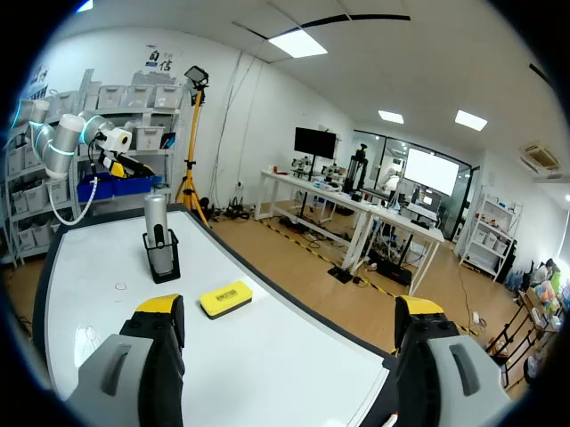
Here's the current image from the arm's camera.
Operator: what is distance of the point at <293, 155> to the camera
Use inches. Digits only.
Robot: 148.4
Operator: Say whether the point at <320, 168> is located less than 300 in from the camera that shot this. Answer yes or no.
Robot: Yes
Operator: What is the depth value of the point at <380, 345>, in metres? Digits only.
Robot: 1.032
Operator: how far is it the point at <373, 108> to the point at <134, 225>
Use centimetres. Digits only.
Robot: 480.6
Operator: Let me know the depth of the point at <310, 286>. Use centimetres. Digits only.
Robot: 161.6
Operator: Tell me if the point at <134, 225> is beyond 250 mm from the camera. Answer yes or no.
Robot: Yes
